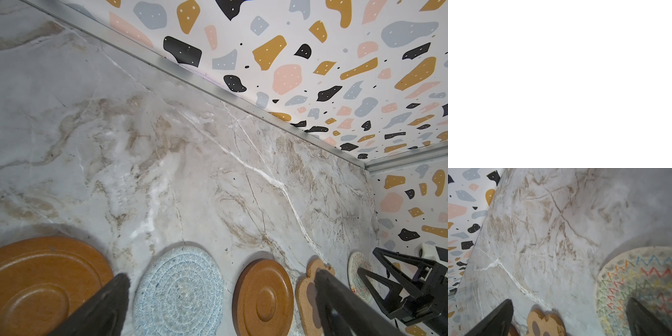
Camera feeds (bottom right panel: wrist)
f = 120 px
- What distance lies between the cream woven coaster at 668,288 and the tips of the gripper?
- The gap is 2.8 inches.
